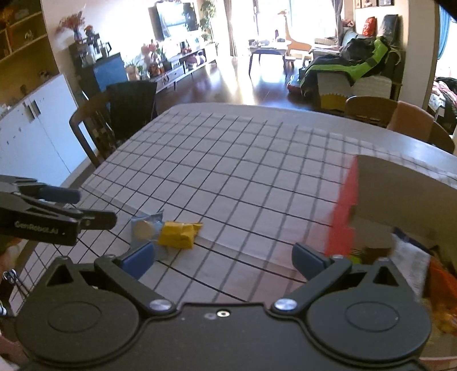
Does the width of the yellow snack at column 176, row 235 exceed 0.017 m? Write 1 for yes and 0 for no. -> 1
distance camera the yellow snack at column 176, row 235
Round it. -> 0.28 m
